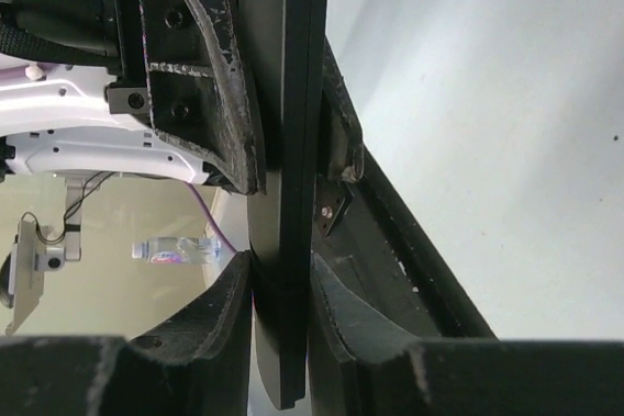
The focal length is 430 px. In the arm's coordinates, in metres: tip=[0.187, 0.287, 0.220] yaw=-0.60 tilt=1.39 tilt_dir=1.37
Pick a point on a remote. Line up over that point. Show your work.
Remote: pixel (282, 107)
Going straight down, the gripper lands at: (622, 274)
Error right in the picture ≈ 0.061 m (measured parallel to the ground, though from here the point appears left of the landing spot)
Error up in the picture ≈ 0.022 m
Picture right, in the arm's axes = (cos(yaw), sin(yaw)) = (cos(-0.60), sin(-0.60)) = (0.825, -0.565)
Picture up, in the arm's axes = (-sin(yaw), cos(yaw)) = (0.565, 0.825)
Move = error right * picture right + error up * picture up = 0.061 * (0.825, -0.565) + 0.022 * (0.565, 0.825) = (0.063, -0.016) m
Target = tip + move = (0.187, 0.287) + (0.063, -0.016) = (0.250, 0.271) m
Length of the move = sqrt(0.063^2 + (-0.016)^2) = 0.065 m
Lined up before moving (within 0.02 m)? 0.065 >= 0.02, so no
